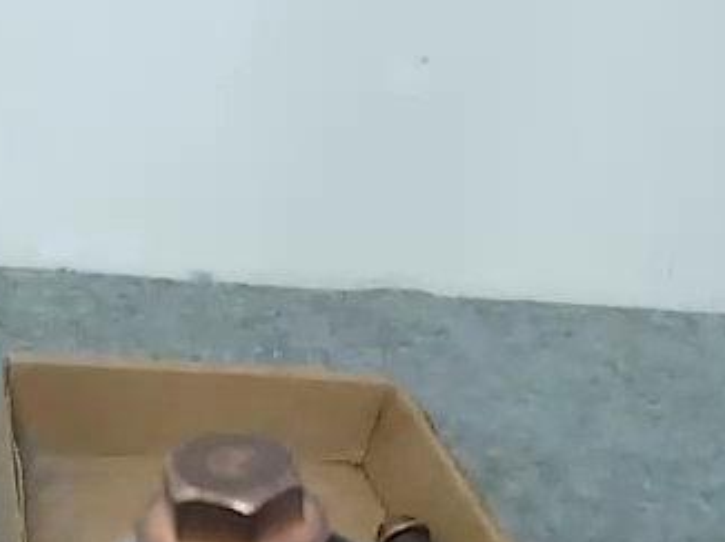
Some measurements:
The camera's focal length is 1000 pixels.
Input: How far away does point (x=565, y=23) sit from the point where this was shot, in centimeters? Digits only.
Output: 52.1
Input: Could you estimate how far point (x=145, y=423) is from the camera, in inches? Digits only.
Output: 13.8
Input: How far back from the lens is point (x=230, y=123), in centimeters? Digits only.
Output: 47.9
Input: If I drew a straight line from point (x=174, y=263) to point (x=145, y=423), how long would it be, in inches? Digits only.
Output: 6.6
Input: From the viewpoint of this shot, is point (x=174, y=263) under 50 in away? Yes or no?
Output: yes
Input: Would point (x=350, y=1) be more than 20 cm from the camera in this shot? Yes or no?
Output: yes
